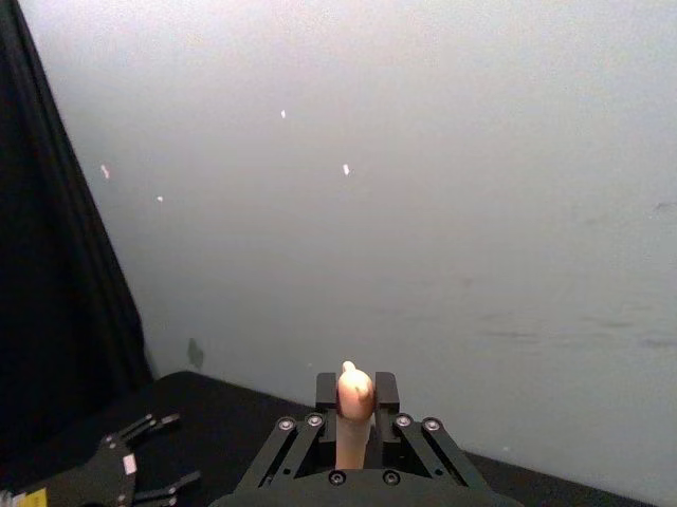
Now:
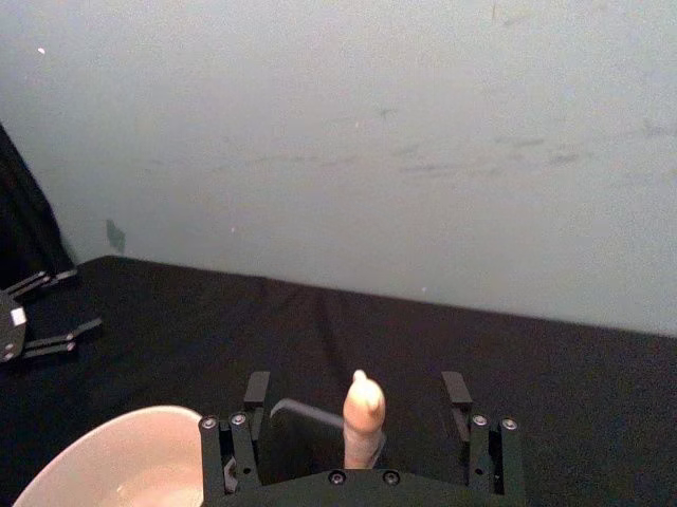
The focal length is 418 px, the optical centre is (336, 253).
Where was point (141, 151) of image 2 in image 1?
[232, 285]
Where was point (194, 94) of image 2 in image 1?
[288, 246]
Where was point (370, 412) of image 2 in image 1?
moved
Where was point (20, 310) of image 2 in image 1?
[131, 457]
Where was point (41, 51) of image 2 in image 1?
[160, 199]
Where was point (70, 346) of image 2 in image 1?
[172, 501]
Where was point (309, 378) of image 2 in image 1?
out of view
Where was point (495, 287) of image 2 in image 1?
[585, 458]
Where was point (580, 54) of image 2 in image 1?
[662, 254]
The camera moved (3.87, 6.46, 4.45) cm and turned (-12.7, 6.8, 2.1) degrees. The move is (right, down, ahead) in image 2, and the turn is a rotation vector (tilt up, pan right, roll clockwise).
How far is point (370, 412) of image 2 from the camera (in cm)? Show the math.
Same point in image 1: it moved, so can't triangulate
Depth ≈ 16.8 cm
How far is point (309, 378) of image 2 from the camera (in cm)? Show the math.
Same point in image 1: out of view, so can't triangulate
Depth ≈ 40.6 cm
